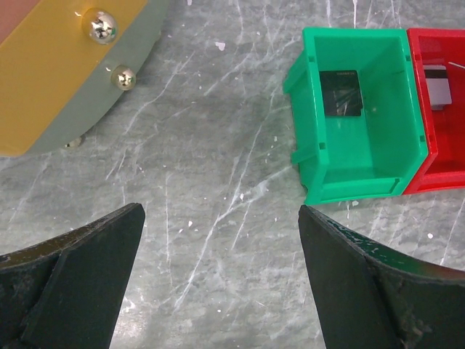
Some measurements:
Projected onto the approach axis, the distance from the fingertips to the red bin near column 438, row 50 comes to 25.9 centimeters.
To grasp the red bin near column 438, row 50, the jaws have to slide right.
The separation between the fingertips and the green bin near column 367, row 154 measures 28.0 centimeters.
